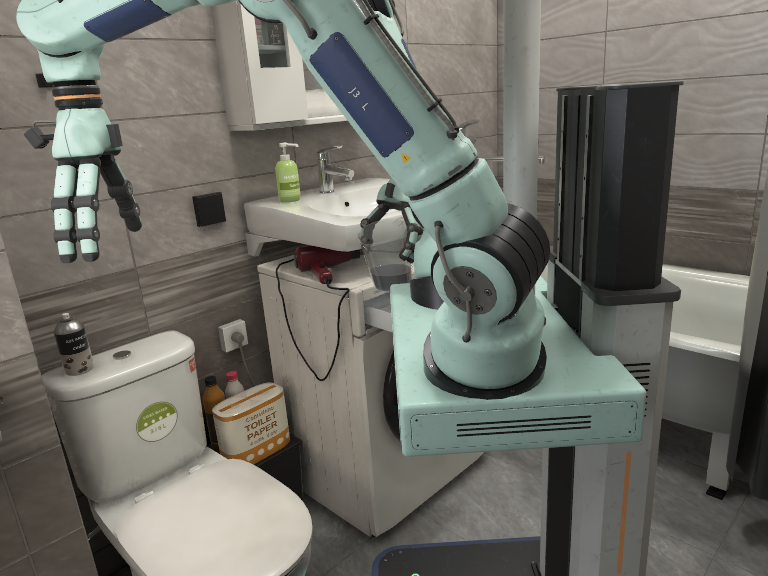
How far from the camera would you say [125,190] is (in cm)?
88.7

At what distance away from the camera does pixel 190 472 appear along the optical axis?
1.516 metres

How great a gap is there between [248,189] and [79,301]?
601 mm

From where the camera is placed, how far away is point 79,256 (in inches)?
59.27

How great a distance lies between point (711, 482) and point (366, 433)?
1166 mm

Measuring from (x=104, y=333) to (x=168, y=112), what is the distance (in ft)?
2.108

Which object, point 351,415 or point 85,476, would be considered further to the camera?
point 351,415

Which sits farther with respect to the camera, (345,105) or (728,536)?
(728,536)

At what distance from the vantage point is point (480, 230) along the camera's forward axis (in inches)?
25.32

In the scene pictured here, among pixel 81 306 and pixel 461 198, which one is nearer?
pixel 461 198

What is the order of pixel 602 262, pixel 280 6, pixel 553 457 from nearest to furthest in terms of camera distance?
pixel 280 6 < pixel 602 262 < pixel 553 457

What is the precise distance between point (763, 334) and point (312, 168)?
1452 millimetres

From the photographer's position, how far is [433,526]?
6.008 ft

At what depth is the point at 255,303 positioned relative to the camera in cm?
193.1

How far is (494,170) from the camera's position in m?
2.797

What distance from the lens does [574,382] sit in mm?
765

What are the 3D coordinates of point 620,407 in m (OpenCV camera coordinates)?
(0.306, 0.154, 0.739)

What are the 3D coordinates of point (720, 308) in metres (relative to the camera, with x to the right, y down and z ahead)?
(1.292, 0.079, 2.195)

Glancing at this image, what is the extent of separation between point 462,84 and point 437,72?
178 mm

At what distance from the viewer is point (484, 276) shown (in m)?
0.640

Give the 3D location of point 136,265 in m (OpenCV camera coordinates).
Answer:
(-0.700, -0.064, 1.618)

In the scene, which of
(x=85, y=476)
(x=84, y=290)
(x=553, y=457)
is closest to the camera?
(x=553, y=457)

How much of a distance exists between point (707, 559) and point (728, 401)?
45.7cm
